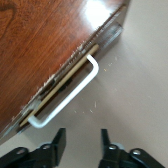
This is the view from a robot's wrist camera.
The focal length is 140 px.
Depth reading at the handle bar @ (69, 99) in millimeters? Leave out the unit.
239
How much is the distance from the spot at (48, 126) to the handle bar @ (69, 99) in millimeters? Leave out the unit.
229
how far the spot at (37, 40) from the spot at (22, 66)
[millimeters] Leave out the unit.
41
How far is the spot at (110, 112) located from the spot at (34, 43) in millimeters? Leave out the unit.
281
